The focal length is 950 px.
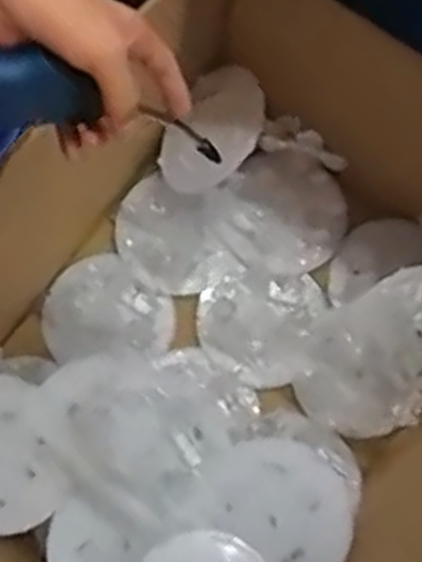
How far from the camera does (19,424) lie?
0.790 m

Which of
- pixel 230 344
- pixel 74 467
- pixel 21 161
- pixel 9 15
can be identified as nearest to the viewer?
pixel 9 15

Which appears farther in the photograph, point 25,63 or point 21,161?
point 21,161

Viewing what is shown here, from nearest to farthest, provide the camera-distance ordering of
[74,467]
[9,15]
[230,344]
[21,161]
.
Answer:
[9,15]
[21,161]
[74,467]
[230,344]

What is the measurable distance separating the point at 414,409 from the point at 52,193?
14.39 inches

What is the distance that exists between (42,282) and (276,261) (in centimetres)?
23.4

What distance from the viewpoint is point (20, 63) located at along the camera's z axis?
460mm

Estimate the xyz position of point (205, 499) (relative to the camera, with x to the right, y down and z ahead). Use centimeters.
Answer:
(-0.5, 18.4, 81.0)

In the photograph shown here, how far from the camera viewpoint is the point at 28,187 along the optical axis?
0.756m

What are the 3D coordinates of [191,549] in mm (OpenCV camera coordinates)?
(-15, 214, 769)

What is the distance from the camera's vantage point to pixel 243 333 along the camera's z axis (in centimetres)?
95.7

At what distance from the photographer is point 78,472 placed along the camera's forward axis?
0.810m

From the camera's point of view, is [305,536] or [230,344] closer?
[305,536]

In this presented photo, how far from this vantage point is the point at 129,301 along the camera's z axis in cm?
96.5

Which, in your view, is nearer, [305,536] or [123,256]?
[305,536]

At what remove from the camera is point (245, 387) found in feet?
3.146

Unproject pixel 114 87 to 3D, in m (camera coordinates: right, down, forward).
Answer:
(-0.048, -0.096, 0.463)

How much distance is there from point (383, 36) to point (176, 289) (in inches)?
14.07

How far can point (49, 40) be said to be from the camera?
0.455 meters

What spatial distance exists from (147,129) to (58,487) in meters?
0.341

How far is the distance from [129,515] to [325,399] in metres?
0.236

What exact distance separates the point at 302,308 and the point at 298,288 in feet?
0.077

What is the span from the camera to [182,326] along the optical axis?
0.964 m
